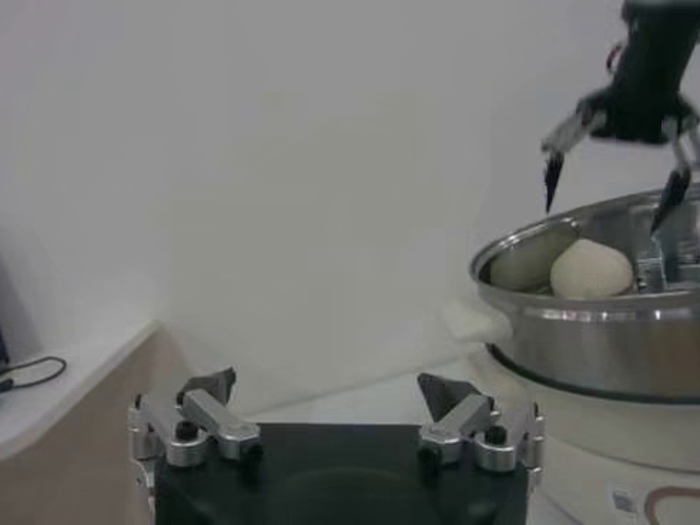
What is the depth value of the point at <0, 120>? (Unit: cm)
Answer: Approximately 68.7 centimeters.
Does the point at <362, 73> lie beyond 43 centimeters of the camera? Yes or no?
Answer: Yes
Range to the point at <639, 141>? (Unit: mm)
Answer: About 419 millimeters.
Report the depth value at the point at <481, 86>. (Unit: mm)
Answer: Roughly 661 millimeters from the viewpoint.
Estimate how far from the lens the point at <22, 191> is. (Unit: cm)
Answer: Estimated at 70.8 centimeters.
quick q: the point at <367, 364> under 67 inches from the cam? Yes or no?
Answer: Yes
